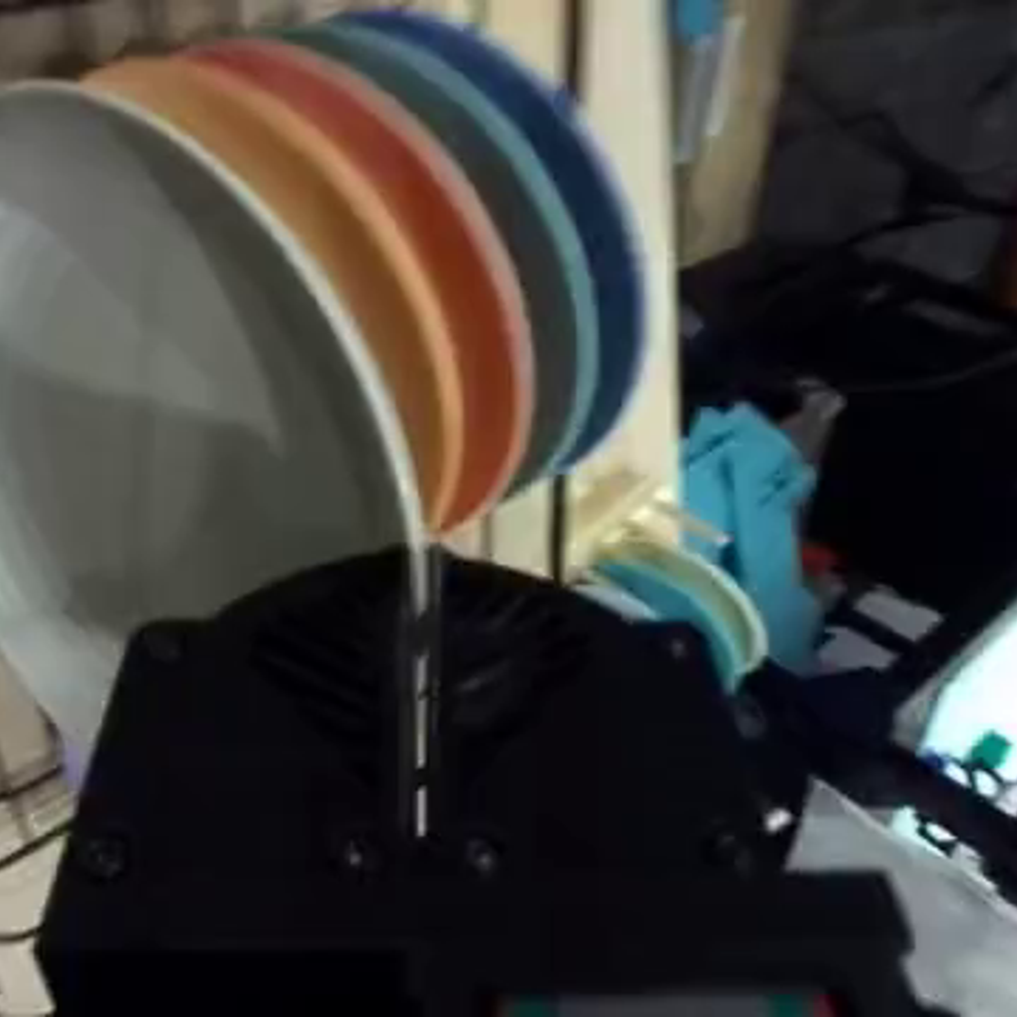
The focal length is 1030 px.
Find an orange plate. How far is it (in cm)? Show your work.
Pixel: (241, 125)
Endpoints: (171, 59), (461, 431)
Size in the image = √((461 - 171)² + (431 - 59)²) = 472 px
Real size ≈ 12.7 cm
Depth = focal length · real size / size in the image = 1030 · 12.7 / 472 = 27.7 cm
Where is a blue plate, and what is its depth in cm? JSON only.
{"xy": [524, 97], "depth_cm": 30.1}
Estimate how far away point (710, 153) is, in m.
2.041
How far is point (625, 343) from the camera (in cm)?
32.7
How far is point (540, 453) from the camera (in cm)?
33.3
